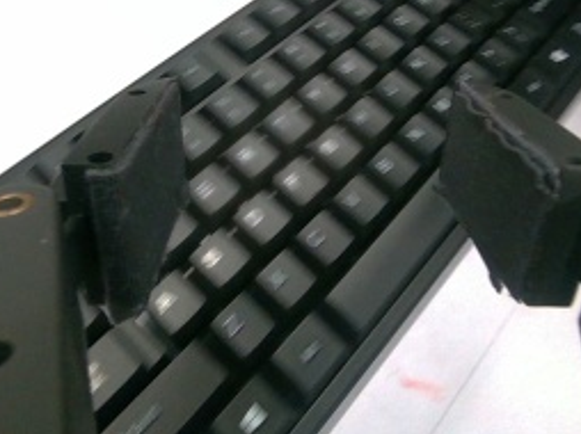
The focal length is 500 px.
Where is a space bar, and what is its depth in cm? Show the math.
Pixel: (360, 298)
Endpoints: (374, 243), (413, 275)
Size in the image = sqrt((413 - 374)**2 + (275 - 243)**2) = 50 px
Real size ~ 1.6 cm
Depth = focal length * real size / size in the image = 500 * 1.6 / 50 = 16.0 cm
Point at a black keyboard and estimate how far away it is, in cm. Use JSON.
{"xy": [316, 236], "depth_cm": 16.0}
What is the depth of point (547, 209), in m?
0.08
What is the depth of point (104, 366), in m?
0.14
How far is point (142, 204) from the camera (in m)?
0.09
